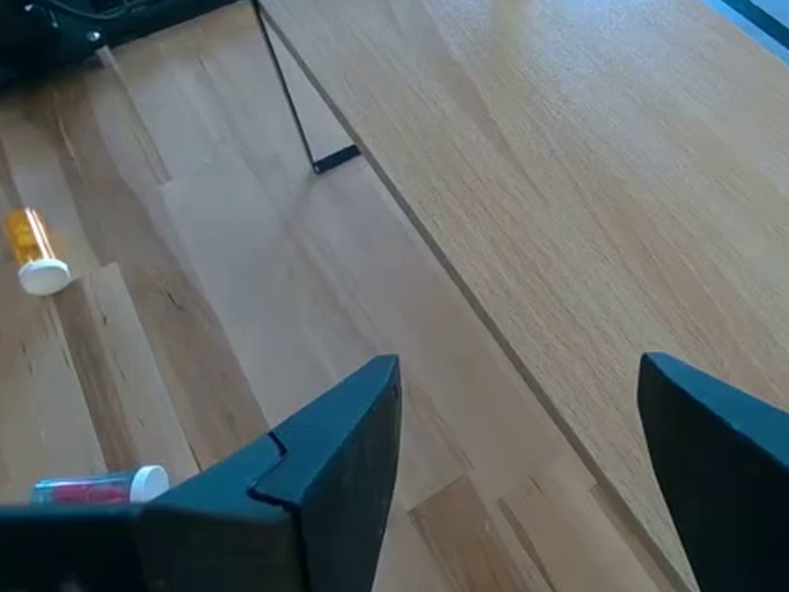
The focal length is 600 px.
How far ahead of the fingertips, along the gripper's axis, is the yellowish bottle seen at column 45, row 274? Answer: Around 0.262m.
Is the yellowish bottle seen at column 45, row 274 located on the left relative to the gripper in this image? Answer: Yes.
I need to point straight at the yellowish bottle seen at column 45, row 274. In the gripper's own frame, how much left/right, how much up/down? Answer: Left: 0.286m, down: 0.080m.
